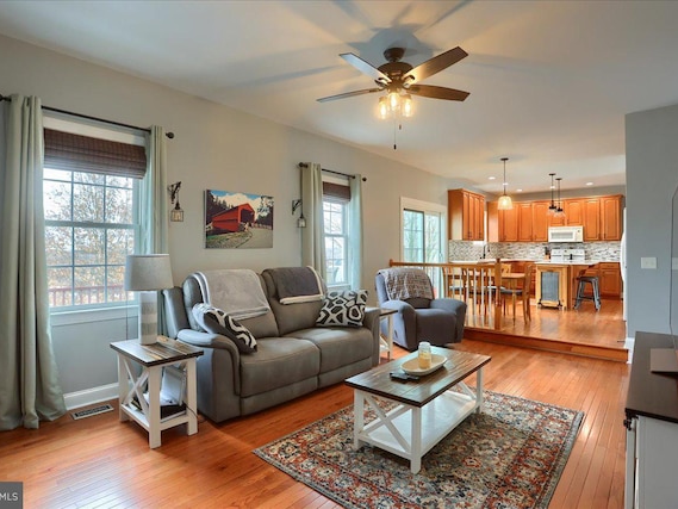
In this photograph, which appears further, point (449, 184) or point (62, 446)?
point (449, 184)

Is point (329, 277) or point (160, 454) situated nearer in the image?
point (160, 454)

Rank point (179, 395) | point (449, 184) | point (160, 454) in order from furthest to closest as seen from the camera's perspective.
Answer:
1. point (449, 184)
2. point (179, 395)
3. point (160, 454)

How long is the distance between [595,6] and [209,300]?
330cm

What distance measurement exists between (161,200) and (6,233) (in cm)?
108

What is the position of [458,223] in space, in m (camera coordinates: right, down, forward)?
(2.39, -0.63, 7.82)

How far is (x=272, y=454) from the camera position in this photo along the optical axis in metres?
2.29

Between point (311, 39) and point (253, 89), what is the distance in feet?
3.34

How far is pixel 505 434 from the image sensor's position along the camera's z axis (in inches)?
102

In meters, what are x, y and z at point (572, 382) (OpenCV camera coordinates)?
(2.19, 1.20, 3.71)

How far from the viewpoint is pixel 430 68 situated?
2432 mm

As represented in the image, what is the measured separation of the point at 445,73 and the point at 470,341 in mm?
3515

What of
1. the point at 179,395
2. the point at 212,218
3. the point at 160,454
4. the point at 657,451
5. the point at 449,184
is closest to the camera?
the point at 657,451

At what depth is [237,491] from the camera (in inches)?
76.7

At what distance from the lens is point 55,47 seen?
106 inches

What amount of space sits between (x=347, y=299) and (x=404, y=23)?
2.43 meters

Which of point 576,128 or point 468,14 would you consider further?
point 576,128

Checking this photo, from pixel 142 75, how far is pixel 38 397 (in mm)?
2632

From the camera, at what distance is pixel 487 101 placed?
3.80 metres

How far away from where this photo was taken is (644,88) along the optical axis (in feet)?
11.7

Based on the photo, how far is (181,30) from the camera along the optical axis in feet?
8.15

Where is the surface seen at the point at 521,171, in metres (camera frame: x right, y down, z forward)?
(3.33, -1.53, 7.17)

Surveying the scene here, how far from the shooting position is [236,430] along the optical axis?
2.61 m
